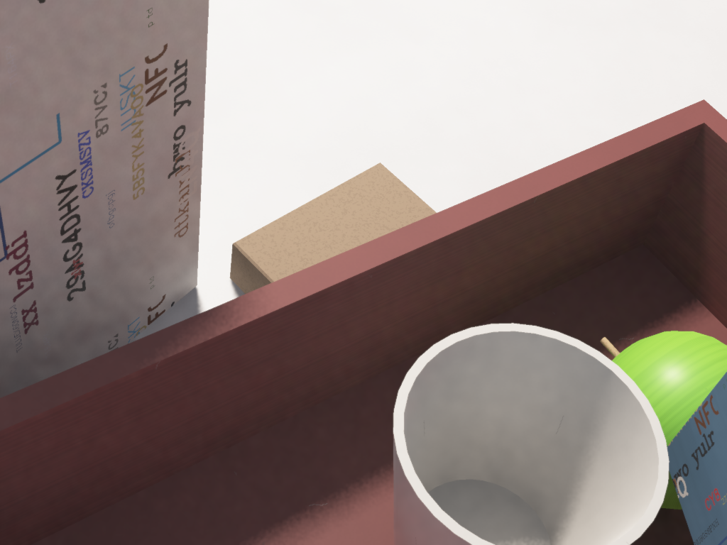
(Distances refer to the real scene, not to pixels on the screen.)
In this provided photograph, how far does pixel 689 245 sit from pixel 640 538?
13.0cm

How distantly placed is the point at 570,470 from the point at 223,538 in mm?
117

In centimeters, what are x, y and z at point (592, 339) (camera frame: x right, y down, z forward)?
(9.1, 2.7, 45.3)

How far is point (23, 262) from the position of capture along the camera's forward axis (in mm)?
337

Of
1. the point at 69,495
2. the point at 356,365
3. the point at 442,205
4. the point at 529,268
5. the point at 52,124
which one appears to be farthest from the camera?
the point at 442,205

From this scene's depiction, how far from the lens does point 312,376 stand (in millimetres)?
398

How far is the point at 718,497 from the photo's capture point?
0.330 metres

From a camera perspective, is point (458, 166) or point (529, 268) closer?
point (529, 268)

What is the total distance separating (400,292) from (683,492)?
0.370 feet

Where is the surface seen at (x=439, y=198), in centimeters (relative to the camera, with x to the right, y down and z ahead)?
(3.3, -3.2, 49.6)

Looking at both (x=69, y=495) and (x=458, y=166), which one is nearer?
(x=69, y=495)

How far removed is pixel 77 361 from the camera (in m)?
0.399

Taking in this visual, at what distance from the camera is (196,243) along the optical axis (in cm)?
42.5

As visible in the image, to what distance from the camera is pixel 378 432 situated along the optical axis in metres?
0.412

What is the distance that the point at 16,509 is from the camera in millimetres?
346

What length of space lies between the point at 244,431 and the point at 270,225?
87 millimetres

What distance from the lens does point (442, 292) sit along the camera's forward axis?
0.410m

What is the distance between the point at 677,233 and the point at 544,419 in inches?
5.33

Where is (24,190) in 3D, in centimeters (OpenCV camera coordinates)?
(-9.5, -2.3, 31.8)

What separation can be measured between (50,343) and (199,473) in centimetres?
6.8

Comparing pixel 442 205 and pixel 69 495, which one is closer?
pixel 69 495

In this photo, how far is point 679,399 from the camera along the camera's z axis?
1.205 feet

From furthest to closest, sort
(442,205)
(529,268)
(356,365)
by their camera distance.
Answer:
1. (442,205)
2. (529,268)
3. (356,365)
